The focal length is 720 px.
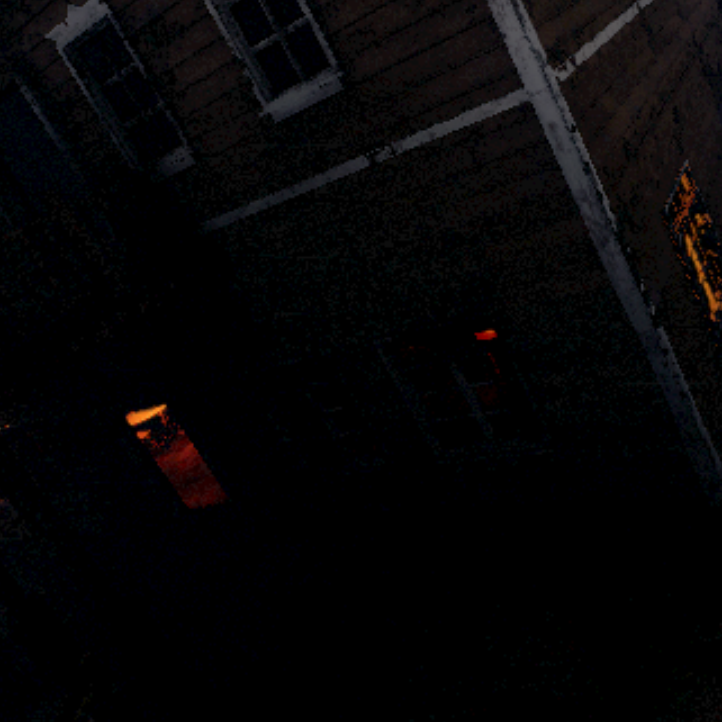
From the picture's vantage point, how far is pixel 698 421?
19.4ft

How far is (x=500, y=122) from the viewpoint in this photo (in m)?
5.21

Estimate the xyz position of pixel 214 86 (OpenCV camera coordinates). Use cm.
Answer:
(-128, -253, 647)

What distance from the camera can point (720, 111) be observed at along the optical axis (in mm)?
9108

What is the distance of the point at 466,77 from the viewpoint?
5146 millimetres

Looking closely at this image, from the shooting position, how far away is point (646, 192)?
6.06m

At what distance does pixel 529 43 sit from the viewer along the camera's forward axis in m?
4.72

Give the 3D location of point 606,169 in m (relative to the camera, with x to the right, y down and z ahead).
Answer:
(2.02, -1.57, 5.45)

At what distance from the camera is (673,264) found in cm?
623

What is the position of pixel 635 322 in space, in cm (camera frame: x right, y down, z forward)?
(226, -33, 558)

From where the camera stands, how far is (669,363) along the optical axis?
18.6 feet

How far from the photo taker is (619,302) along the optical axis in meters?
5.57
